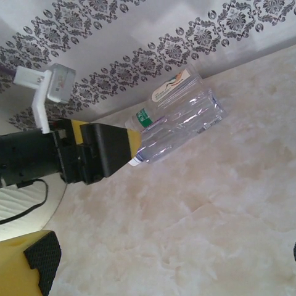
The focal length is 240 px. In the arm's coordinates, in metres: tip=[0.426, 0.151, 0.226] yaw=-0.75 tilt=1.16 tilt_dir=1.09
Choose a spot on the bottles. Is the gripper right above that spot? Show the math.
Bottles: at (182, 119)
Going straight down, the gripper lands at: (290, 293)
Offset right in the image ~ -0.088 m
Offset up in the image ~ 0.241 m
Image right, in the arm's axes = (cos(yaw), sin(yaw)) = (cos(-0.75), sin(-0.75)) = (0.732, -0.682)
Image up, in the arm's axes = (-sin(yaw), cos(yaw)) = (0.682, 0.732)
Move = offset right * image right + offset up * image up = -0.088 * (0.732, -0.682) + 0.241 * (0.682, 0.732) = (0.100, 0.236) m
New position = tip + move = (0.426, 0.151) + (0.100, 0.236) = (0.526, 0.387) m
Distance to move = sqrt(0.100**2 + 0.236**2) = 0.256 m
Lined up (within 0.02 m)? 0.256 >= 0.02, so no
